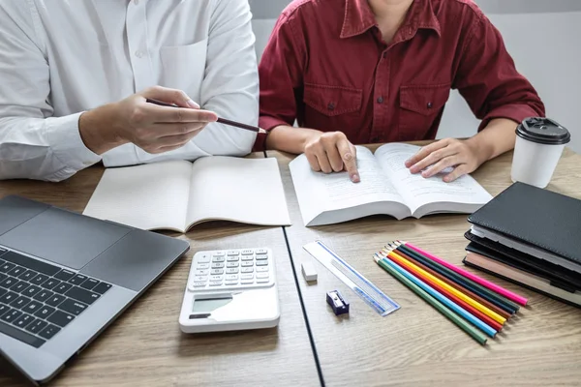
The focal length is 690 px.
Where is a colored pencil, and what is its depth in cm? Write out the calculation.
Location: (472, 276)
Edge pixels: (399, 241), (526, 303)
Span in the image = √((526 - 399)² + (303 - 241)²) = 141 px
True span ≈ 16.4 cm
Distance from the camera = focal length × true span / span in the image = 690 × 16.4 / 141 = 80.3 cm
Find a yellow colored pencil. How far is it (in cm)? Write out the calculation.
Location: (447, 287)
Edge pixels: (383, 250), (504, 321)
Span in the image = √((504 - 383)² + (321 - 250)²) = 140 px
True span ≈ 15.8 cm
Distance from the camera = focal length × true span / span in the image = 690 × 15.8 / 140 = 77.9 cm
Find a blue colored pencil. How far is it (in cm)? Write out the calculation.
Location: (443, 299)
Edge pixels: (382, 258), (495, 334)
Span in the image = √((495 - 382)² + (334 - 258)²) = 136 px
True span ≈ 15.0 cm
Distance from the camera = focal length × true span / span in the image = 690 × 15.0 / 136 = 76.1 cm
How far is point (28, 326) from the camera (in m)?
0.740
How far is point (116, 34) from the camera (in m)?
1.124
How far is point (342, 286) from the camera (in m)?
0.823
